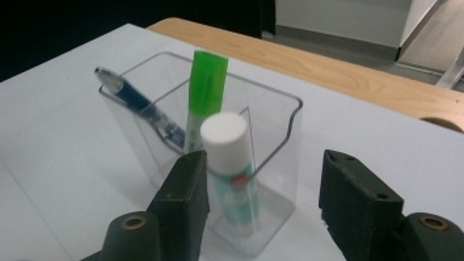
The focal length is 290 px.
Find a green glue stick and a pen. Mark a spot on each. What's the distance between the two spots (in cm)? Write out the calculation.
Green glue stick: pixel (210, 66), depth ≈ 17.1 cm
Pen: pixel (140, 105), depth ≈ 17.8 cm
Gap across the image ≈ 5.0 cm
Depth gap = 17.8 − 17.1 = 0.7 cm
Total distance = √(gap across the image² + depth gap²) = √(5.0² + 0.7²) = 5.0 cm
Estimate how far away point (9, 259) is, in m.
0.226
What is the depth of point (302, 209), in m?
0.226
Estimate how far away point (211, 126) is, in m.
0.151
